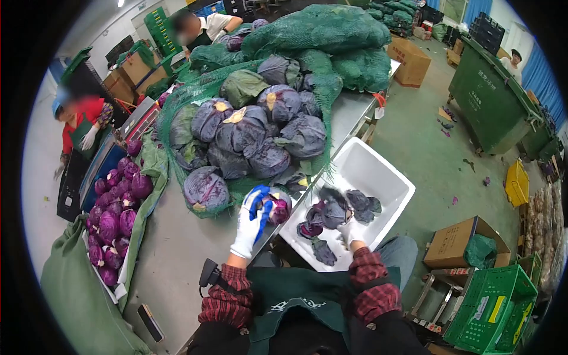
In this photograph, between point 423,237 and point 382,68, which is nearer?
point 382,68

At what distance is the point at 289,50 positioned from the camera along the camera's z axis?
21.28 inches

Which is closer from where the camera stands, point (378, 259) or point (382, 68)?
point (378, 259)

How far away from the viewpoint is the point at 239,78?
1.501ft

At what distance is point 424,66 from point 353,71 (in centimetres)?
198.2

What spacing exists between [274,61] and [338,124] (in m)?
0.327

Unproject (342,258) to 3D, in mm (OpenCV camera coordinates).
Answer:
(233, 389, 922)

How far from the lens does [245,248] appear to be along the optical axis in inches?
15.22

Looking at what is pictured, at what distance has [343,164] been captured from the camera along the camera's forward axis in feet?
3.288

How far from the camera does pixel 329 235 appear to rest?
38.76 inches

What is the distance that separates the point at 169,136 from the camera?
0.455 meters

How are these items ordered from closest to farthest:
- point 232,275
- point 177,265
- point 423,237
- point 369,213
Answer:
1. point 232,275
2. point 177,265
3. point 369,213
4. point 423,237

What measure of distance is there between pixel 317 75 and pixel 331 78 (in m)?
0.072

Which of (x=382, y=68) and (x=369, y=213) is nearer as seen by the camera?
(x=382, y=68)

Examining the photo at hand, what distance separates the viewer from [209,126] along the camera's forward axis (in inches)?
17.12

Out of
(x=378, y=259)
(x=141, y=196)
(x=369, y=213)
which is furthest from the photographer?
(x=369, y=213)

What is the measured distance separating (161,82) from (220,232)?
9.775ft

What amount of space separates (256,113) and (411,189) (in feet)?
2.452

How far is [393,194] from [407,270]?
50.1 cm

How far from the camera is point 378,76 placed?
614 millimetres

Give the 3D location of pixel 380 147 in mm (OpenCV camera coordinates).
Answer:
(768, -380, 1596)

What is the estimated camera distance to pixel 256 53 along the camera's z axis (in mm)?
571

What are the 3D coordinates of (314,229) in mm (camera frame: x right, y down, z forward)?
(81, 237, 982)
